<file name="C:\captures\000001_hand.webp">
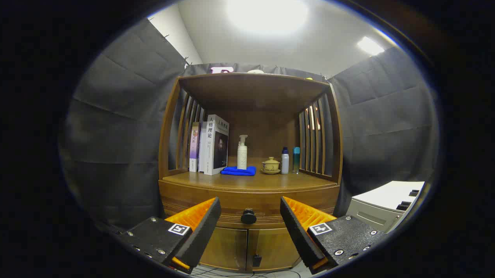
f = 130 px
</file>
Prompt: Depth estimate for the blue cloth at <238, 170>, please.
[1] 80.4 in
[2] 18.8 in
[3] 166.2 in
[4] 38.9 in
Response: [2]

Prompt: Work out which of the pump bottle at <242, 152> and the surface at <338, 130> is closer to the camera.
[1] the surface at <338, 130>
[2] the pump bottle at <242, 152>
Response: [1]

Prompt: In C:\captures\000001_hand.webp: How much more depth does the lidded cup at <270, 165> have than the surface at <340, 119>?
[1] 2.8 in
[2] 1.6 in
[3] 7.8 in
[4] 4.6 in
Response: [3]

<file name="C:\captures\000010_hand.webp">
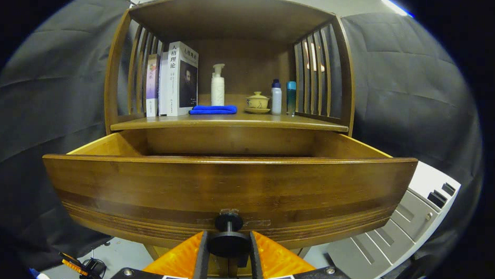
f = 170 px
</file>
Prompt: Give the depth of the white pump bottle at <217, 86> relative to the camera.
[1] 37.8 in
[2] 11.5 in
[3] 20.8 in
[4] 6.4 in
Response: [3]

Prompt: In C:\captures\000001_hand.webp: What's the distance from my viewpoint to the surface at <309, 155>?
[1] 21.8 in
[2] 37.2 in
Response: [1]

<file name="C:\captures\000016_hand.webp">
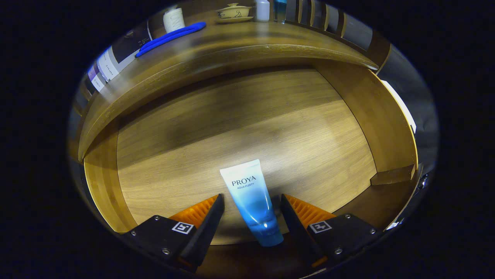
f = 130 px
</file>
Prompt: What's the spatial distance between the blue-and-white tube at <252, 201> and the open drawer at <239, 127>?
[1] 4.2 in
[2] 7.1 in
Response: [1]

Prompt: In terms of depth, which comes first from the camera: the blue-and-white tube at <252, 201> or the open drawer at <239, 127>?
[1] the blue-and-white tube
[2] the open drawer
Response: [1]

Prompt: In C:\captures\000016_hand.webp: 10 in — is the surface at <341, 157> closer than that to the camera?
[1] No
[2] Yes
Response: [2]

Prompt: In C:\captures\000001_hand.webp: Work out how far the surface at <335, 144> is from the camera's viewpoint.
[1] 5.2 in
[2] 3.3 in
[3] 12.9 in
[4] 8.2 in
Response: [3]

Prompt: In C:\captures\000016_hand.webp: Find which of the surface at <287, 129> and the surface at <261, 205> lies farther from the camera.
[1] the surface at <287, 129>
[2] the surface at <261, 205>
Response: [1]

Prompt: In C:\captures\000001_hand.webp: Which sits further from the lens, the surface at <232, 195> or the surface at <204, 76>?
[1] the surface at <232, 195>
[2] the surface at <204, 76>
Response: [2]

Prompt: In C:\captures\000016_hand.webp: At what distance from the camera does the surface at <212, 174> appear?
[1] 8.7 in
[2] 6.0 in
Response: [2]

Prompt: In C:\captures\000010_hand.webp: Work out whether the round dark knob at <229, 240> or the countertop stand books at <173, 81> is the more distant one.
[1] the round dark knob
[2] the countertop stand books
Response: [2]

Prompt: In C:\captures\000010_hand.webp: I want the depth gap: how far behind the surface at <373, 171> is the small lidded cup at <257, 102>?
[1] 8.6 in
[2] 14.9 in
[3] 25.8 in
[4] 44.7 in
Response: [2]

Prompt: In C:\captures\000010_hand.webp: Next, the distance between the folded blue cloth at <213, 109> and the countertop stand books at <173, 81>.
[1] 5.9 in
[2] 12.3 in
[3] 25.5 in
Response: [1]

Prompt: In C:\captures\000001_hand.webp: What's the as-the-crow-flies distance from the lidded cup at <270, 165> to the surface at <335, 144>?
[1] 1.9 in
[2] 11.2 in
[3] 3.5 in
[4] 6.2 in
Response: [2]

